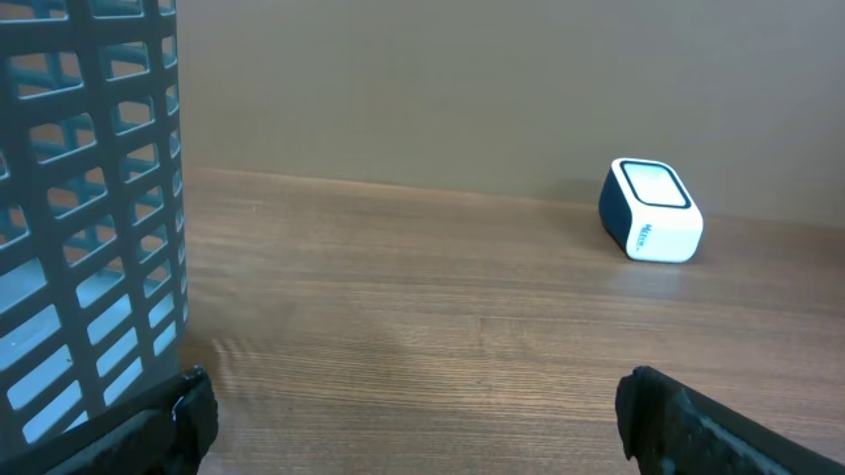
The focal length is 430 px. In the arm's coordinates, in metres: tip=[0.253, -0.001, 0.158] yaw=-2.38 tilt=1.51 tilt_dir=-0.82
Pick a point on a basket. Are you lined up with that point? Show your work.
Basket: at (93, 217)
Going straight down, the gripper lands: below the image
Error right in the image ≈ -0.134 m
Error up in the image ≈ 0.089 m
Image right, in the arm's axes = (cos(yaw), sin(yaw)) = (cos(-2.38), sin(-2.38)) = (-0.724, -0.690)
Image up, in the arm's axes = (-sin(yaw), cos(yaw)) = (0.690, -0.724)
Move = error right × image right + error up × image up = -0.134 × (-0.724, -0.690) + 0.089 × (0.690, -0.724) = (0.158, 0.028) m
New position = tip + move = (0.253, -0.001) + (0.158, 0.028) = (0.411, 0.027) m
Distance to move = √(0.158² + 0.028²) = 0.160 m
Lined up (within 0.02 m)? 0.160 ≥ 0.02, so no
